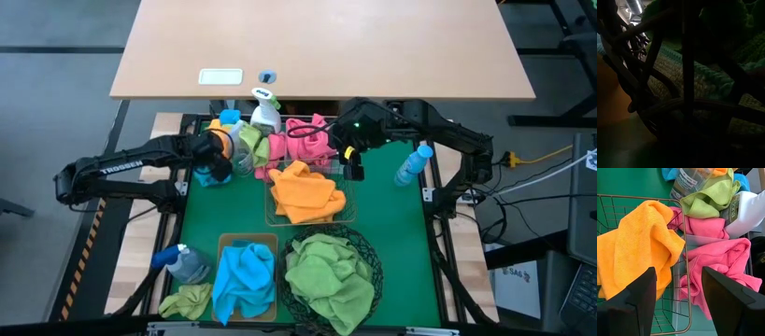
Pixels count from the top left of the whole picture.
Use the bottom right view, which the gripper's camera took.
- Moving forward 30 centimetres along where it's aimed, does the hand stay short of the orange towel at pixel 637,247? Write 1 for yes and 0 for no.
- 0
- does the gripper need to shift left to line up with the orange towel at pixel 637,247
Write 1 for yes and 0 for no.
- 1
